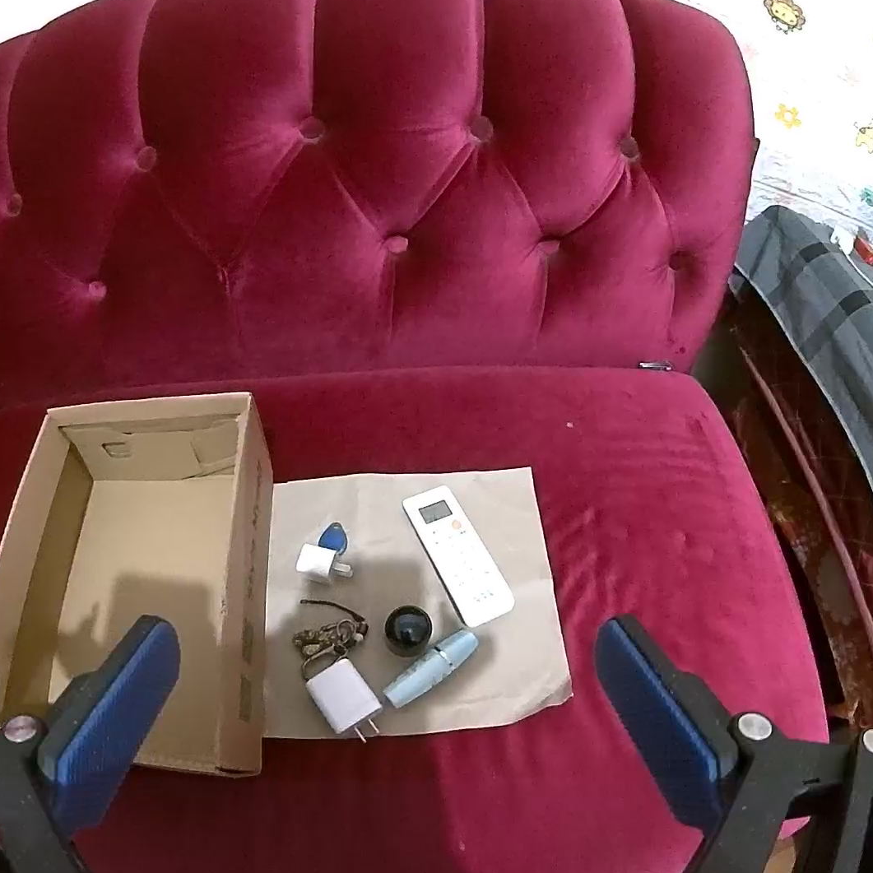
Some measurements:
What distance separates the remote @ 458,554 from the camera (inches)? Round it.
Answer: I'd say 17 in.
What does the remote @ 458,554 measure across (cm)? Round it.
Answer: Maybe 5 cm.
